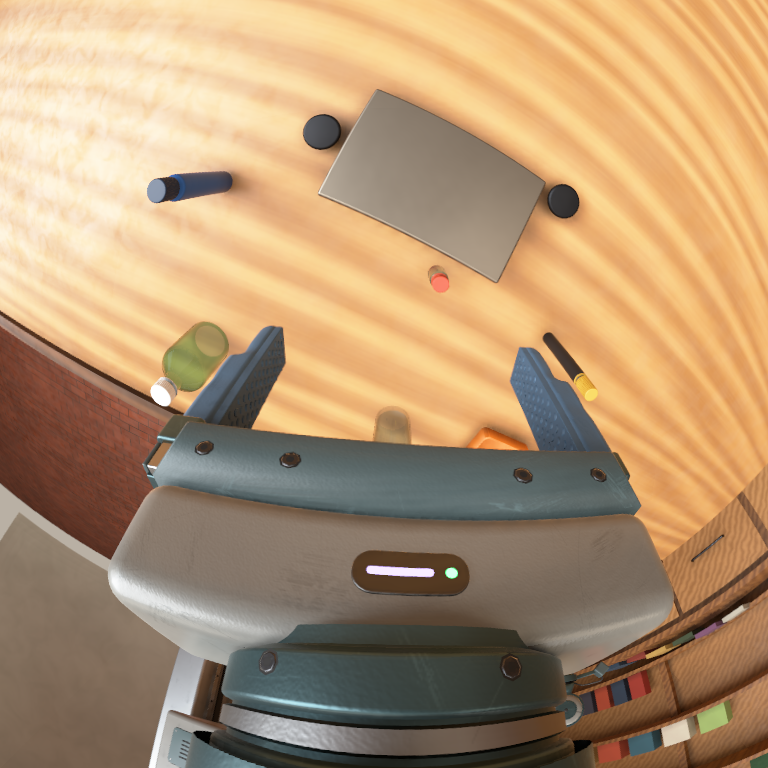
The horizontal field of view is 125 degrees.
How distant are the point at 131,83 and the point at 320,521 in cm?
53.1

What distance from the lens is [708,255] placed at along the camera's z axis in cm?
32.9

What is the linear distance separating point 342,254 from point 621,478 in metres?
0.364

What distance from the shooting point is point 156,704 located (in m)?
2.096

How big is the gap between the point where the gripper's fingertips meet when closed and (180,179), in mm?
257

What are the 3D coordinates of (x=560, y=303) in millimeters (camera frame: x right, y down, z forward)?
(220, -100, 394)

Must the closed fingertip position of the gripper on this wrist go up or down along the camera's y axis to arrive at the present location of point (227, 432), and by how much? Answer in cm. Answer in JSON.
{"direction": "down", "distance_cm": 2.6}

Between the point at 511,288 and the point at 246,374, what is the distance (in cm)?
35.2

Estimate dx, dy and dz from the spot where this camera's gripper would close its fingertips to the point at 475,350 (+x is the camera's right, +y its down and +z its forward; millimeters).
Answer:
(108, -28, 273)

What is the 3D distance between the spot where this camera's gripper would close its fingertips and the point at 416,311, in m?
0.260

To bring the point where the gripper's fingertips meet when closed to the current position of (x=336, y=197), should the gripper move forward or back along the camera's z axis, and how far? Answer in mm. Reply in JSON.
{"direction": "forward", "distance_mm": 133}

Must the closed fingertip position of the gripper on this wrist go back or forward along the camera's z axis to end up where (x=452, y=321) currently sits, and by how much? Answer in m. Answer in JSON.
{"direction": "forward", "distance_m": 0.253}

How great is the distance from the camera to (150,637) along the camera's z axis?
8.856ft

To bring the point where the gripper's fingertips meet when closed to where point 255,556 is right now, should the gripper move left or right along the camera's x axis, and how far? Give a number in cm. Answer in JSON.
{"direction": "left", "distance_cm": 2.9}

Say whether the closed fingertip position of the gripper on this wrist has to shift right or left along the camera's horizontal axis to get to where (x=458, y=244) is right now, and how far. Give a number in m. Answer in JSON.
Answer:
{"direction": "right", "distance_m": 0.065}

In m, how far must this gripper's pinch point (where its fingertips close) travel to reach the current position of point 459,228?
0.214

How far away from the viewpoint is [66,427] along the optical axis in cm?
159.4

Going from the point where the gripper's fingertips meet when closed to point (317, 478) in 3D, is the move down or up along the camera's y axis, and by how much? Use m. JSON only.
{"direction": "down", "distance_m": 0.033}

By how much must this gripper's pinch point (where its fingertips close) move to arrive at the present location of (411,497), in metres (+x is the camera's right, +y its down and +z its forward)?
(-0.003, 0.036, -0.098)

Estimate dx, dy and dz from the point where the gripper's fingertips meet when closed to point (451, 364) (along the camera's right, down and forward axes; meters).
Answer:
(0.079, -0.011, 0.285)
